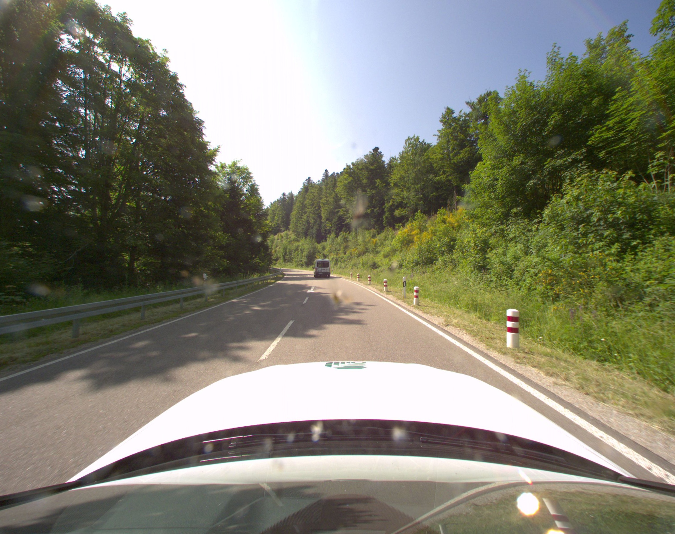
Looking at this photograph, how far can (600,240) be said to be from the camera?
7.04 m

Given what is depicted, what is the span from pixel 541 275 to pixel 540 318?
2.18 metres

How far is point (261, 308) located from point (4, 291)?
8.07m

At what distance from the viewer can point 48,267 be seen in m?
11.1

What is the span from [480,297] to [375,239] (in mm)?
50913

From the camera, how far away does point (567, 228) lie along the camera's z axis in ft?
28.2

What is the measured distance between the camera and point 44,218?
15.3 m

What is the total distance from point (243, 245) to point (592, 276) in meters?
34.0

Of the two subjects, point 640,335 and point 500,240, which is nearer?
point 640,335

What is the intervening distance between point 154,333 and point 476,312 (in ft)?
30.9

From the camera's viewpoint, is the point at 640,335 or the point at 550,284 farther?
the point at 550,284

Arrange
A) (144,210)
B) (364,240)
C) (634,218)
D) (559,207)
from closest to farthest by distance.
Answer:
(634,218) → (559,207) → (144,210) → (364,240)

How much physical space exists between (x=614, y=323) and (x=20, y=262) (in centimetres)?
1659

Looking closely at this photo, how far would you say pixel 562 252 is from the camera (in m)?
7.96

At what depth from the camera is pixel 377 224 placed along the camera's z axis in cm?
7312

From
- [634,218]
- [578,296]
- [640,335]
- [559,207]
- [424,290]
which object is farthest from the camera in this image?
[424,290]

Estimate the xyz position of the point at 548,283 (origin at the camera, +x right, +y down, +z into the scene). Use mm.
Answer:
(6350, 554, 7758)

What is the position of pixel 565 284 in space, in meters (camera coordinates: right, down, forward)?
(6.05, 0.52, 6.83)

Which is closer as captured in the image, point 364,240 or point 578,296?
point 578,296

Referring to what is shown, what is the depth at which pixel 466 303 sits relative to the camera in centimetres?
902

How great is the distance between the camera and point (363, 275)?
30.1m

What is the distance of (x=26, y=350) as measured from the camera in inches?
187

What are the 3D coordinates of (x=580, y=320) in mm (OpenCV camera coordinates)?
(4665, 1053, 4937)
